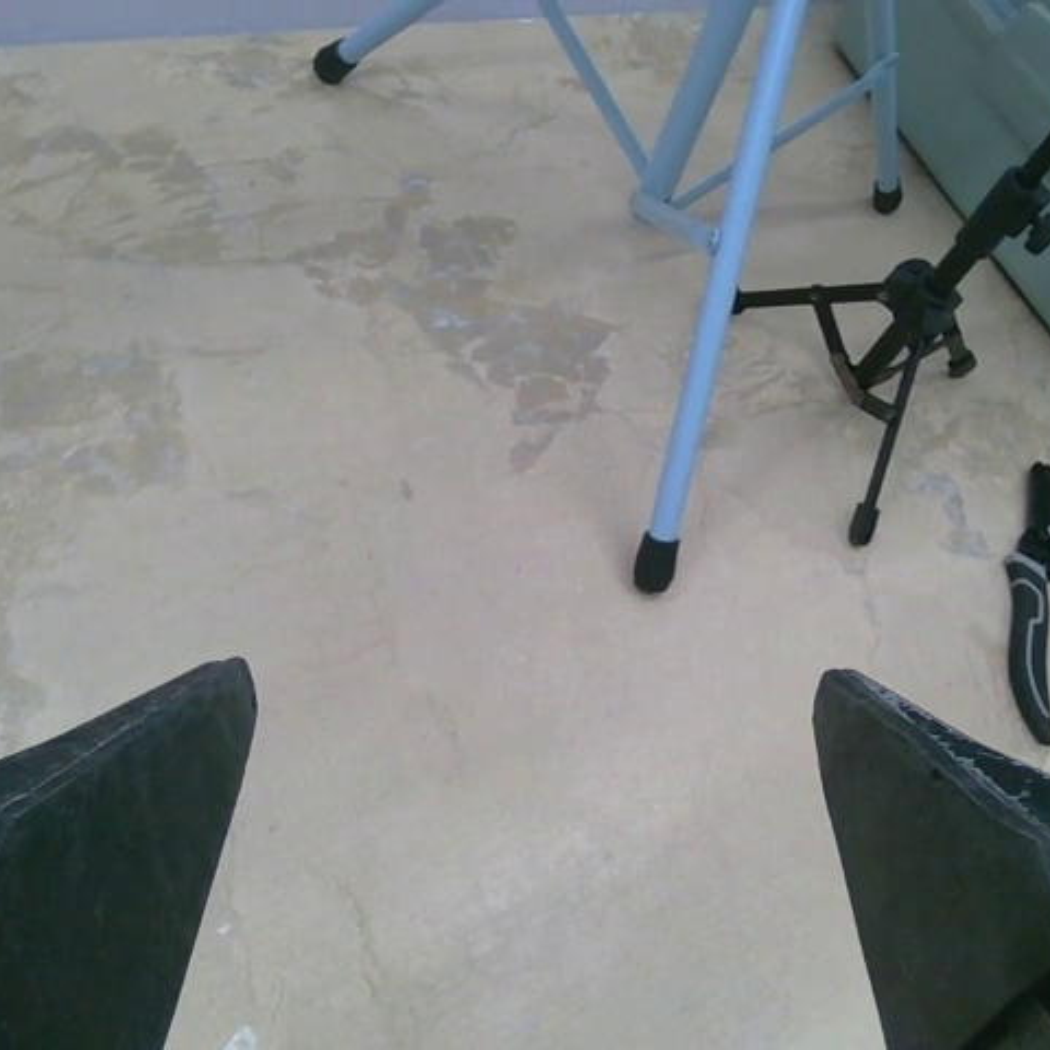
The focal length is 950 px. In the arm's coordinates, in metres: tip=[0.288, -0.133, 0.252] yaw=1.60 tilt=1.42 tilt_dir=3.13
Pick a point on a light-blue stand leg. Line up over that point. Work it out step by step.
Light-blue stand leg: at (652, 569)
Where the gripper would land: (395, 945)
Error right in the image ≈ 0.098 m
Error up in the image ≈ 0.162 m
Image right, in the arm's axes = (cos(yaw), sin(yaw)) = (cos(1.60), sin(1.60)) = (-0.029, 1.000)
Image up, in the arm's axes = (-sin(yaw), cos(yaw)) = (-1.000, -0.029)
Move = error right * image right + error up * image up = 0.098 * (-0.029, 1.000) + 0.162 * (-1.000, -0.029) = (-0.165, 0.093) m
Target = tip + move = (0.288, -0.133) + (-0.165, 0.093) = (0.123, -0.040) m
Length of the move = sqrt((-0.165)^2 + 0.093^2) = 0.189 m
Lined up already (within 0.02 m)? 0.189 >= 0.02, so no
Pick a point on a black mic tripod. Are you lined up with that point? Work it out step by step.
Black mic tripod: at (1013, 213)
Where the gripper would land: (395, 945)
Error right in the image ≈ 0.226 m
Error up in the image ≈ 0.285 m
Image right, in the arm's axes = (cos(yaw), sin(yaw)) = (cos(1.60), sin(1.60)) = (-0.029, 1.000)
Image up, in the arm's axes = (-sin(yaw), cos(yaw)) = (-1.000, -0.029)
Move = error right * image right + error up * image up = 0.226 * (-0.029, 1.000) + 0.285 * (-1.000, -0.029) = (-0.292, 0.218) m
Target = tip + move = (0.288, -0.133) + (-0.292, 0.218) = (-0.004, 0.085) m
Length of the move = sqrt((-0.292)^2 + 0.218^2) = 0.364 m
Lined up (within 0.02 m)? 0.364 >= 0.02, so no
